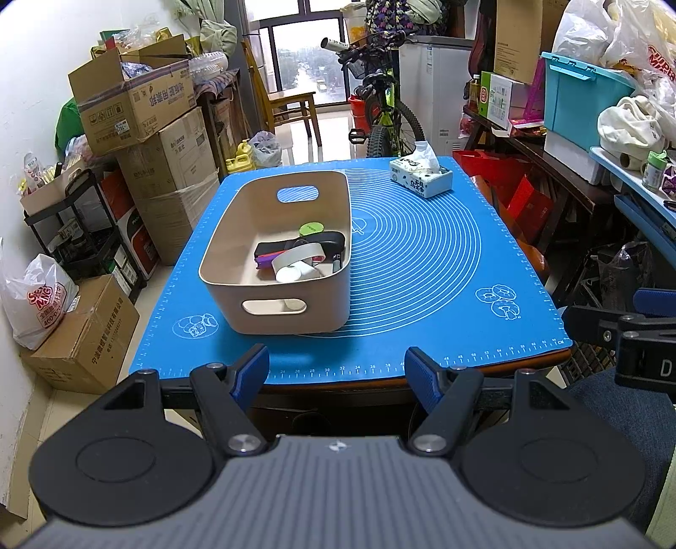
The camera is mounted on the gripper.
**Find the depth of the blue mat at (423, 270). Measure in meters. Round it. Return JSON.**
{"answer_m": 0.52}

**Does the tissue box at (423, 180) appear deeper in the image than the worktop at (394, 310)? Return JSON.**
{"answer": true}

**Would you say the beige bin at (271, 313) sits under 0.3 m away from the camera? Return JSON.**
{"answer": false}

**Given 0.8 m, is the surface at (236, 265) nearer the camera than that? Return JSON.**
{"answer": true}

**Depth of the surface at (259, 20) from the viewer? Measure in meters. Round it. Return JSON.**
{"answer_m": 2.32}

**Distance from camera to the surface at (143, 237): does it exceed 2 m? Return JSON.**
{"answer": false}

**Camera-to-surface at (320, 537) range? Measure in meters. Round it. Return JSON.**
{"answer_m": 0.04}

**Estimate the true distance between the worktop at (394, 310) and the beige bin at (271, 313). Measure in meters. Round it. Return JSON.**
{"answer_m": 0.18}

